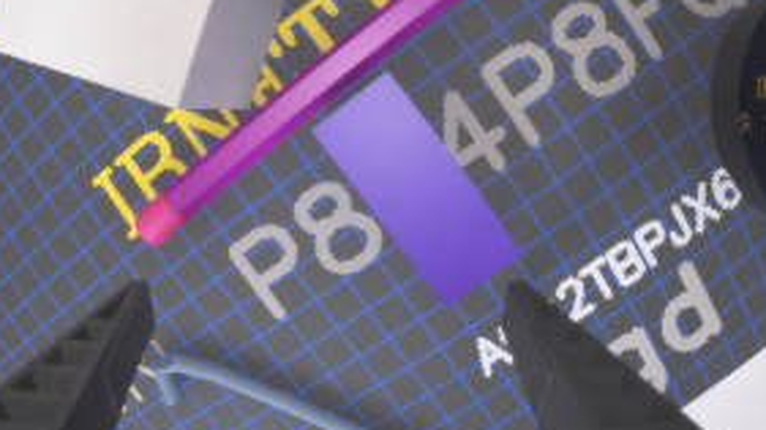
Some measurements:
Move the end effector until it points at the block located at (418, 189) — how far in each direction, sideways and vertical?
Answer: right: 1.8 centimetres, up: 2.6 centimetres
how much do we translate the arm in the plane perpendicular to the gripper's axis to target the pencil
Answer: right: 0.0 centimetres, up: 4.6 centimetres
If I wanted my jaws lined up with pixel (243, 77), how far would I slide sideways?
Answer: left: 1.8 centimetres
